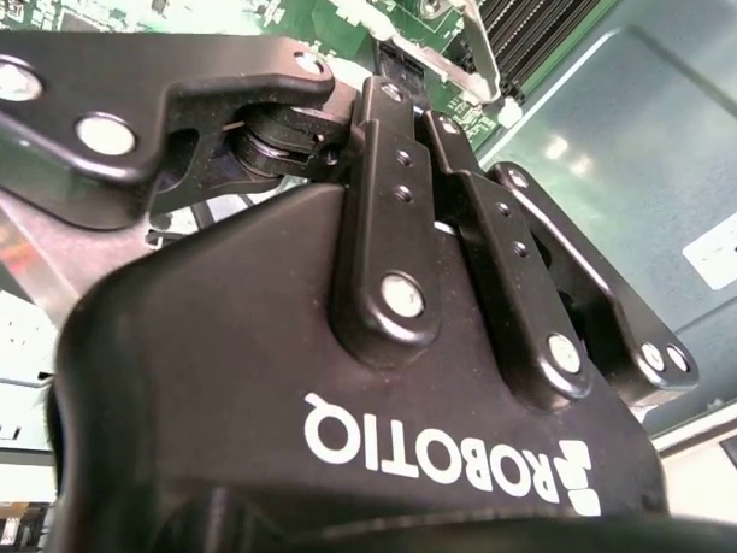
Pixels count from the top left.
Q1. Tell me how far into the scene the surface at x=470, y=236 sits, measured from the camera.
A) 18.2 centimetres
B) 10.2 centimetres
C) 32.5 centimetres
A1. B

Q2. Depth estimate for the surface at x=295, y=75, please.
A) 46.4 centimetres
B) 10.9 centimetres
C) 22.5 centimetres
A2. B

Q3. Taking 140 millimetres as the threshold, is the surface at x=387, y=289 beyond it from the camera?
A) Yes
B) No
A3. B

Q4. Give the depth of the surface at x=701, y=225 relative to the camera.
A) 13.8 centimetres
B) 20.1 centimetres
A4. A

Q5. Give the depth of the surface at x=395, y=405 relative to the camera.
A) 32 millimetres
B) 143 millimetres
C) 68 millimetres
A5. C

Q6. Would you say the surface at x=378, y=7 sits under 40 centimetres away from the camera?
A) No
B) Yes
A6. B

